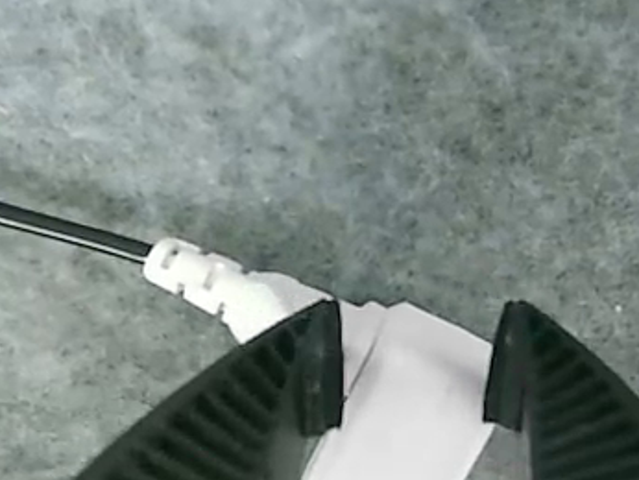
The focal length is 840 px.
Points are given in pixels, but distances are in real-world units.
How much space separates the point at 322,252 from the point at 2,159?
0.177 ft

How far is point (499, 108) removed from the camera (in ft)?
0.442

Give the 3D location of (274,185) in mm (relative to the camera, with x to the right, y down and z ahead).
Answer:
(-8, -9, 140)

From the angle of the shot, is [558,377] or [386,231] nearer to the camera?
[558,377]

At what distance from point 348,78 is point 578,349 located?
5.5 cm

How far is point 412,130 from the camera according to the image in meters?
0.136

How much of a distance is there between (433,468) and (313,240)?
0.137 feet

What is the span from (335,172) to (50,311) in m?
0.055

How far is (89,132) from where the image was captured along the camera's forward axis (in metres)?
0.138

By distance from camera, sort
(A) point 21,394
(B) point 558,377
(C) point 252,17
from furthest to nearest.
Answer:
(A) point 21,394, (C) point 252,17, (B) point 558,377

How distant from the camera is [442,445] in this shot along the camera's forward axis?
0.439 feet

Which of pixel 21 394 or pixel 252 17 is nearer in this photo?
pixel 252 17

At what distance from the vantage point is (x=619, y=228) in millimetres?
141

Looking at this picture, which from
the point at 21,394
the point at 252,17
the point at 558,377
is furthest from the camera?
the point at 21,394

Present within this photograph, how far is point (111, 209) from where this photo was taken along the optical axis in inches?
5.62

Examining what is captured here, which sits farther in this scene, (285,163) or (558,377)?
(285,163)

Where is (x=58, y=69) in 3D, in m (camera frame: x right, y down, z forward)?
(-0.041, -0.027, 0.135)

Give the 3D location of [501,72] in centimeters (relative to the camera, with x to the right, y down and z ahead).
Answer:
(2.9, -2.7, 13.3)

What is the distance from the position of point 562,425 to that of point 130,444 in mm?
51

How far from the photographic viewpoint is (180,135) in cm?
13.8

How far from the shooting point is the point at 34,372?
0.502ft

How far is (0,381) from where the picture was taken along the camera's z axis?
154 mm

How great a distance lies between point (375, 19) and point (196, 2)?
0.028 m
